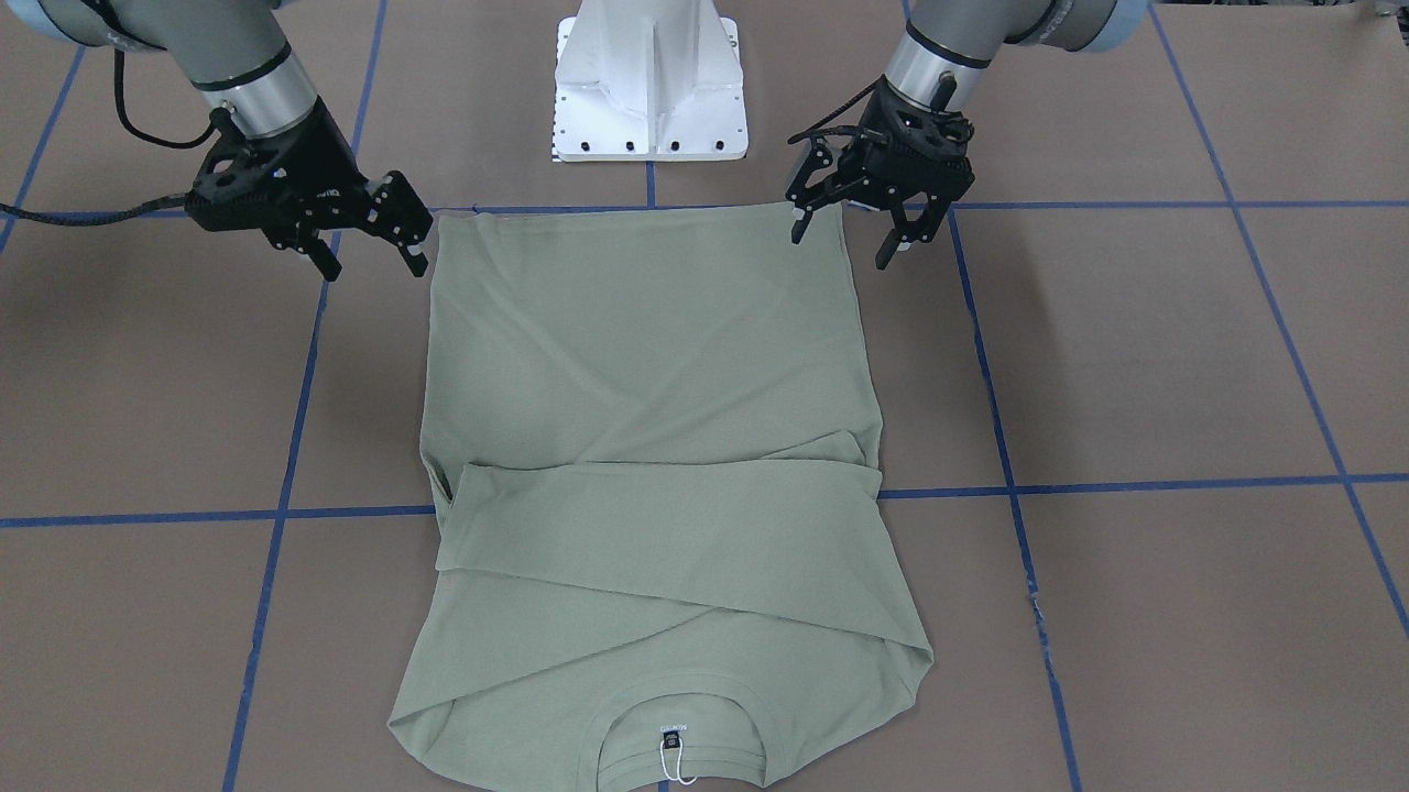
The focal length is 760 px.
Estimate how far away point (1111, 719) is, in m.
0.757
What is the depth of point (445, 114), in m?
1.053
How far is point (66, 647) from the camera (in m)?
0.748
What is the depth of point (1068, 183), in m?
1.053
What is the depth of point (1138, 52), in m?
1.174
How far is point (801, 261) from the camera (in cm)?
96.9
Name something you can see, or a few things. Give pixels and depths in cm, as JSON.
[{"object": "olive green long-sleeve shirt", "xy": [666, 557], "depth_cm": 80.0}]
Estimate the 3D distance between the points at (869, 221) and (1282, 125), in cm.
66.8
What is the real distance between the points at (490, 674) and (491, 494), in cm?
18.2
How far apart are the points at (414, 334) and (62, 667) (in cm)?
46.7
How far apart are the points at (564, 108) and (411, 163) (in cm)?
21.9
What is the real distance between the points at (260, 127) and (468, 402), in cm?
37.2
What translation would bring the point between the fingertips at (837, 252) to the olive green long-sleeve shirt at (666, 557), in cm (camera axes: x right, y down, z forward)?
-17.3, 31.4, 3.6
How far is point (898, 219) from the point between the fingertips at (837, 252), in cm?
7.4
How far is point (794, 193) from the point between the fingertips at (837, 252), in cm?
8.8
